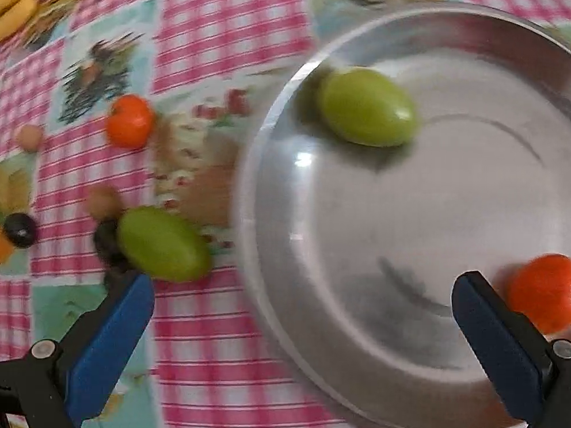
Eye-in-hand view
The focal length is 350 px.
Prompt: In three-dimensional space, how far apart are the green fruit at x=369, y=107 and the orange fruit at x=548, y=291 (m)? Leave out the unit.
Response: 0.125

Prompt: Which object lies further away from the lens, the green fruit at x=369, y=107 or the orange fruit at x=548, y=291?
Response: green fruit

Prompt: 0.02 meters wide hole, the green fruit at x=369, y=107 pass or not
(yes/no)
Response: no

